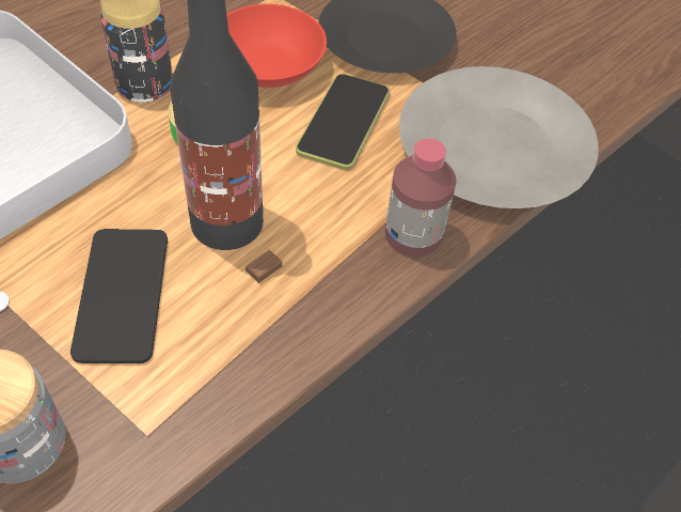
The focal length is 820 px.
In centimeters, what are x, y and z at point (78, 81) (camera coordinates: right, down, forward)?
(-30.3, -20.1, 94.8)

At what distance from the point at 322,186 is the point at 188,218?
150mm

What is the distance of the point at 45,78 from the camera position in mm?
974

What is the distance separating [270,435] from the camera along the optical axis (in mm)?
1653

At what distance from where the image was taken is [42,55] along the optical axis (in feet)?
3.23

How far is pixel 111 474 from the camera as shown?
69.0 cm

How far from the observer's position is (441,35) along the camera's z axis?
1.04 meters

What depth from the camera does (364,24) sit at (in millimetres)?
1064

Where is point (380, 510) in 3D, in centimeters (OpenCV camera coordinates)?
(7.7, 48.9, 157.1)

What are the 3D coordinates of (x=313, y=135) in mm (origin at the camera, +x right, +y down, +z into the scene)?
(-31, -137, 932)

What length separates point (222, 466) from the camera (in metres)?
0.72

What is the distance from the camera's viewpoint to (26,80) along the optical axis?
0.97m

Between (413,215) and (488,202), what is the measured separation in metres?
0.11

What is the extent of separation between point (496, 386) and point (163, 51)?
1.11m

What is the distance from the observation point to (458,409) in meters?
1.71

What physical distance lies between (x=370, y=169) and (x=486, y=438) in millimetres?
930
